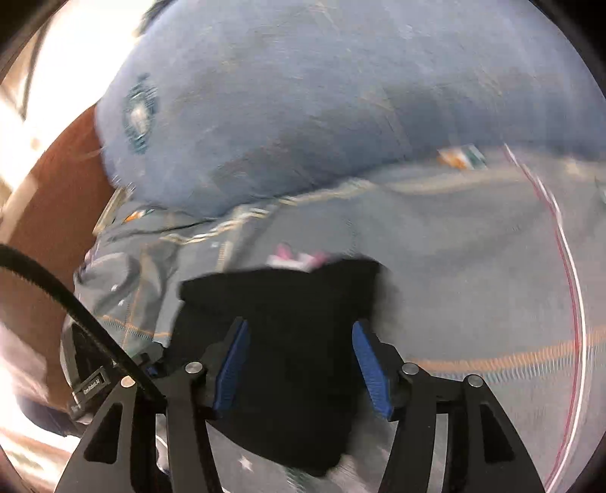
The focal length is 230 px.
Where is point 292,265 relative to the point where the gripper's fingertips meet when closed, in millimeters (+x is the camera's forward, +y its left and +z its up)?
(135, 8, 31)

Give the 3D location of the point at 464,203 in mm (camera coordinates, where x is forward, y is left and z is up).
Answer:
(192, -171, 59)

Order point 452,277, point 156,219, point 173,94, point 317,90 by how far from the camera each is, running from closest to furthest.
point 452,277, point 317,90, point 173,94, point 156,219

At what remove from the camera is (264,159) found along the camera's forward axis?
12.83 inches

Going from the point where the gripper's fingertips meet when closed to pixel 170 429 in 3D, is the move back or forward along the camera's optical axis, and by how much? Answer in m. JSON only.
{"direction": "back", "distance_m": 0.083}

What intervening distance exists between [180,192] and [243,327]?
0.411 metres

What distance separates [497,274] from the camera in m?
0.141

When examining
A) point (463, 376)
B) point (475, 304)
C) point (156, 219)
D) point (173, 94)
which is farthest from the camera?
point (156, 219)

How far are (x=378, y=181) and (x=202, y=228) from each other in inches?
14.09

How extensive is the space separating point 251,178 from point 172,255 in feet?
0.746

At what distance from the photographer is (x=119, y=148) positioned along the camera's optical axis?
0.389 m

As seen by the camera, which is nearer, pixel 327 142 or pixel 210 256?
pixel 327 142

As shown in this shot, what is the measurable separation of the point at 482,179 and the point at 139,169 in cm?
62.2

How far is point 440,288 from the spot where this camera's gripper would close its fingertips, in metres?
0.122

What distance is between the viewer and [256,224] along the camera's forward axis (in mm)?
356

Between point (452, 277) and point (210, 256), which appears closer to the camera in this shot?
point (452, 277)

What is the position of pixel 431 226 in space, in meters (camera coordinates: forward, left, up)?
(0.200, -0.129, 0.033)

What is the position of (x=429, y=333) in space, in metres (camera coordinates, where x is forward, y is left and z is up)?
(0.153, -0.100, -0.056)

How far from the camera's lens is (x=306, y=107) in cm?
25.4

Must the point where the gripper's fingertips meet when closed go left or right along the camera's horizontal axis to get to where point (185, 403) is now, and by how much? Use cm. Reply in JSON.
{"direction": "left", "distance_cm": 3.7}

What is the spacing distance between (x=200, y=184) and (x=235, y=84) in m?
0.197

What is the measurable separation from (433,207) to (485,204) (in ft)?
0.196

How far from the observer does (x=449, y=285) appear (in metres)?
0.162

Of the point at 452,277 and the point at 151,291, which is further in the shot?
the point at 151,291

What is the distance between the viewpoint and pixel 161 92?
0.920ft

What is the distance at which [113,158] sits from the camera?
415mm

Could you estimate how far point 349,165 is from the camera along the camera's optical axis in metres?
0.304
